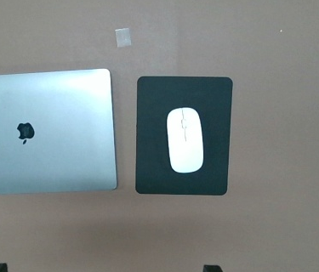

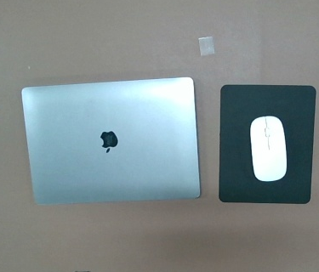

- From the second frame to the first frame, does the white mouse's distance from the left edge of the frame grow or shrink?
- Shrink.
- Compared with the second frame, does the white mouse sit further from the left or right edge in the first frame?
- Right.
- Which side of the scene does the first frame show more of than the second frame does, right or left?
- Right.
